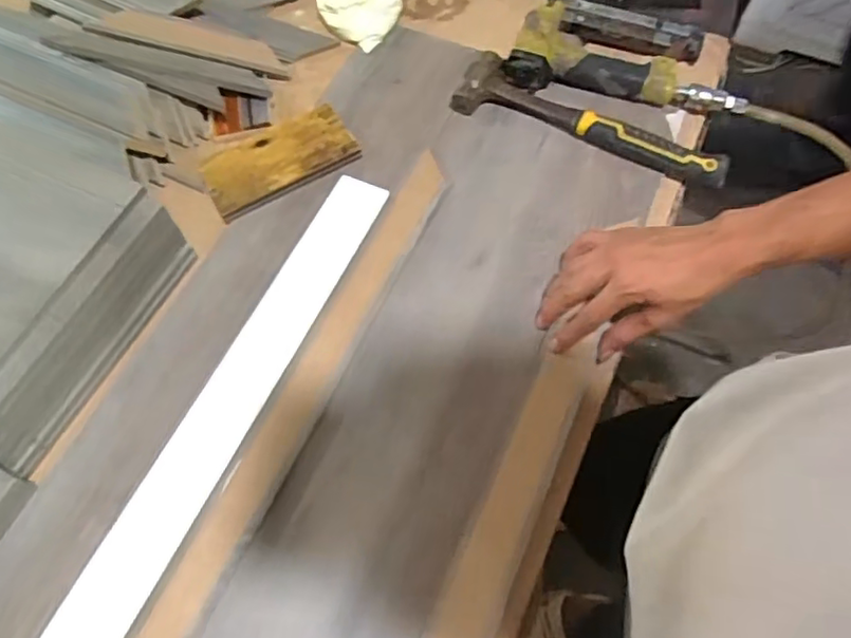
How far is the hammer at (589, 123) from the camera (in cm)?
66.3
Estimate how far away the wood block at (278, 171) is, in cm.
66.0
